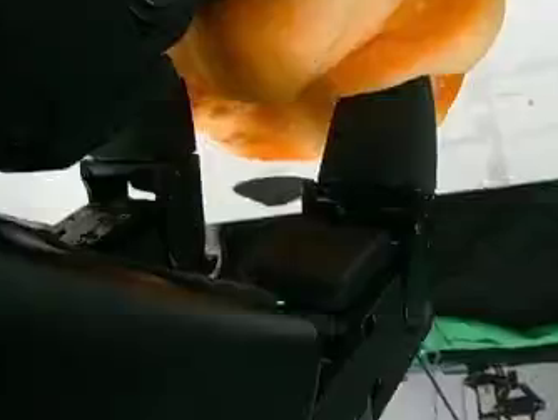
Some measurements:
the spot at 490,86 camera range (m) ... 0.288
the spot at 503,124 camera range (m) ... 0.338
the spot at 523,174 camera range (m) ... 0.430
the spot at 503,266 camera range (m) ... 0.696
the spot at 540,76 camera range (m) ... 0.280
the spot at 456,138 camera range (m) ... 0.356
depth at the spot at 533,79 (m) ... 0.284
